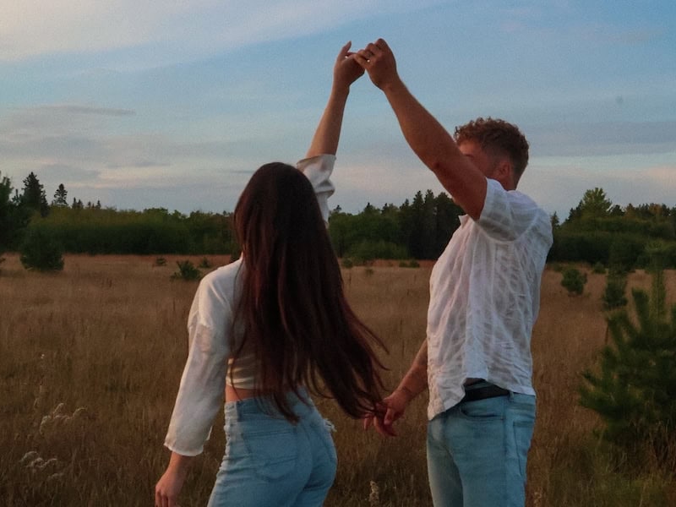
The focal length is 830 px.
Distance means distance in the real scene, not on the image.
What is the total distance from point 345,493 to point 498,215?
276 cm

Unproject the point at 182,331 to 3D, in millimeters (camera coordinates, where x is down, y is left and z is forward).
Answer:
(936, 1857, 9950)

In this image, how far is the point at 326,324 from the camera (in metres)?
2.19

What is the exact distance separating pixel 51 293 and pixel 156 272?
1261 cm

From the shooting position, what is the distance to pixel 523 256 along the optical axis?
7.45ft

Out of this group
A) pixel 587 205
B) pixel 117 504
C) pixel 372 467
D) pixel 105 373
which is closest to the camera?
pixel 117 504

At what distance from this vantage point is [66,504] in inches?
163

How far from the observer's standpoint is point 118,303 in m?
13.9

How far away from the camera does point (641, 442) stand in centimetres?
518

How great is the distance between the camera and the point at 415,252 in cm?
4674

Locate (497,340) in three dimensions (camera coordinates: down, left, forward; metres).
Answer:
(0.24, -0.44, 2.26)

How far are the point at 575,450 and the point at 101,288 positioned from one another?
45.5 ft

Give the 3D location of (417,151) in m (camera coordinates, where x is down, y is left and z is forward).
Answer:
(-0.26, -0.20, 2.11)

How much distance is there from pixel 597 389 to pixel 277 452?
3.72m

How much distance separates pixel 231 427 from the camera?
216 cm

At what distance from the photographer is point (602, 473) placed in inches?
187

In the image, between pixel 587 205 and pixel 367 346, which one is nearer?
pixel 367 346

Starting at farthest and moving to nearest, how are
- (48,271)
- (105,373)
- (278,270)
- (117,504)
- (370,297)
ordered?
1. (48,271)
2. (370,297)
3. (105,373)
4. (117,504)
5. (278,270)

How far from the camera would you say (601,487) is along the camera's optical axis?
444cm

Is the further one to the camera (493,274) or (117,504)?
(117,504)

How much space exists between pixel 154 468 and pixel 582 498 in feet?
7.60

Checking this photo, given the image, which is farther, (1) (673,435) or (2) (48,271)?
(2) (48,271)

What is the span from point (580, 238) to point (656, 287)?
4437cm
